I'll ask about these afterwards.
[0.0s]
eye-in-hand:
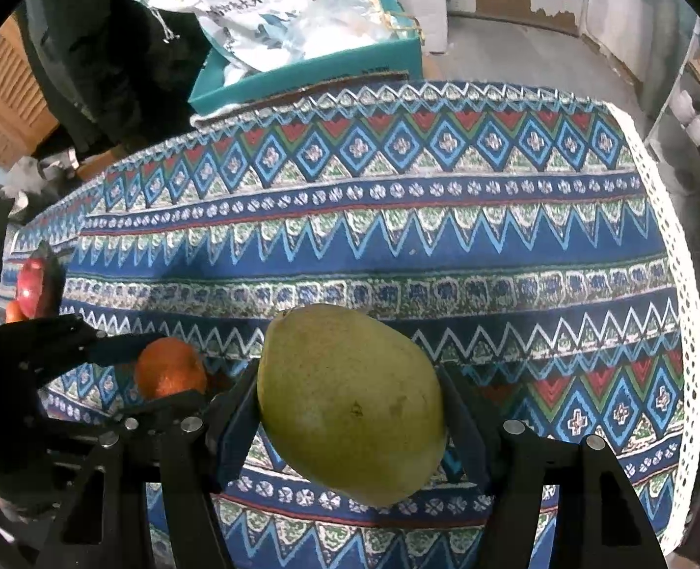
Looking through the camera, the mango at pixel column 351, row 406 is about 8 centimeters away.
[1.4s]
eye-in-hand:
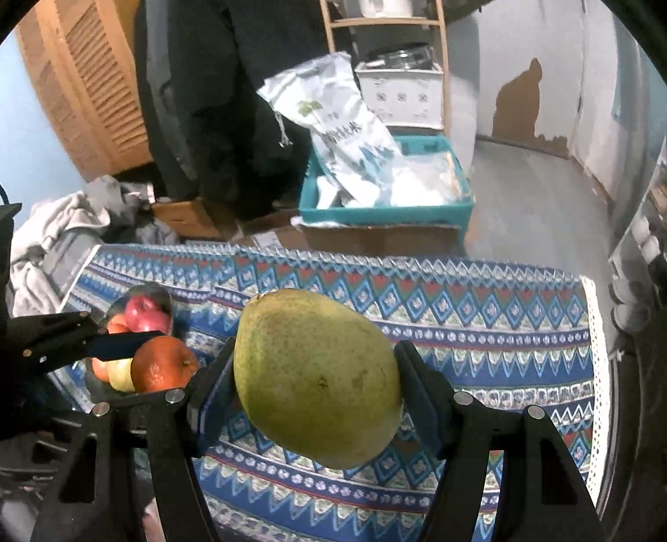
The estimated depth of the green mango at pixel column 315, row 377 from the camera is 8 centimeters.
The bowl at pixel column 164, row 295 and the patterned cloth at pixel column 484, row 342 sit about 48 centimeters from each other.
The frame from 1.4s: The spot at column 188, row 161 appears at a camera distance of 60 centimeters.
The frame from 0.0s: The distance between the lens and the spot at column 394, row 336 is 10 centimeters.
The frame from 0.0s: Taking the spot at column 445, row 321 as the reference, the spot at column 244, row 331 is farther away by 3 centimeters.
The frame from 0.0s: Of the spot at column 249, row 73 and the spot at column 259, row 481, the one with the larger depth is the spot at column 249, row 73.
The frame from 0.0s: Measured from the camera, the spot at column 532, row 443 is 6 centimeters away.
